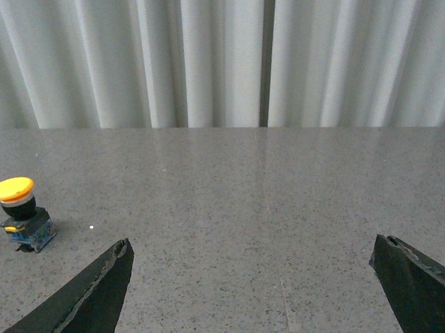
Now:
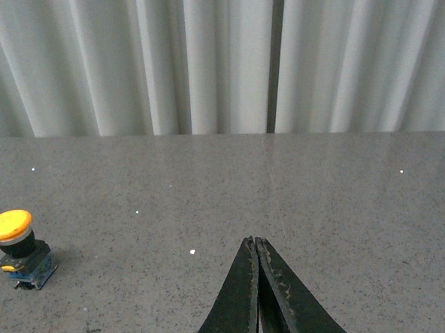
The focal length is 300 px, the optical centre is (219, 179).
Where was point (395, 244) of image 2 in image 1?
[371, 219]
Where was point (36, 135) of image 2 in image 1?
[40, 127]
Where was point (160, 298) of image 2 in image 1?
[148, 260]
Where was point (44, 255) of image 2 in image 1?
[44, 221]
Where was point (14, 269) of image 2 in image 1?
[16, 230]
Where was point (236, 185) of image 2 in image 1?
[226, 170]
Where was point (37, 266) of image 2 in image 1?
[37, 230]
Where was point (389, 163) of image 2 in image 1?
[374, 153]
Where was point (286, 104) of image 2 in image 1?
[278, 99]
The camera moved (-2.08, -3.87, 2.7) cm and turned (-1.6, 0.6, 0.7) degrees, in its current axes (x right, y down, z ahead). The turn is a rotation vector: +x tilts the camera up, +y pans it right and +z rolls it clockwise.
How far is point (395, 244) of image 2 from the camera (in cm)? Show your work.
Match in image 1: (371, 219)
Lens distortion: small
With the camera's turn undone = (371, 219) rotated by (1.6, -0.6, -0.7) degrees = (367, 208)
Parallax in y = 208 - 244 = -36 px
Pixels from centre = 208 - 179 = 29 px
Depth = (focal length * move down - pixels from centre * move ahead) / parallax = (300 * (-3.87) - 29 * 2.7) / (-36) = (-1161 - 78.3) / (-36) = -1239.3 / (-36) = 34.4 cm
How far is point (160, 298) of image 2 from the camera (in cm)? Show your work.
Match in image 1: (148, 260)
Lens distortion: small
With the camera's turn undone = (148, 260) rotated by (1.6, -0.6, -0.7) degrees = (146, 252)
Parallax in y = 252 - 298 = -46 px
Pixels from centre = 252 - 179 = 73 px
Depth = (focal length * move down - pixels from centre * move ahead) / parallax = (300 * (-3.87) - 73 * 2.7) / (-46) = (-1161 - 197.1) / (-46) = -1358.1 / (-46) = 29.5 cm
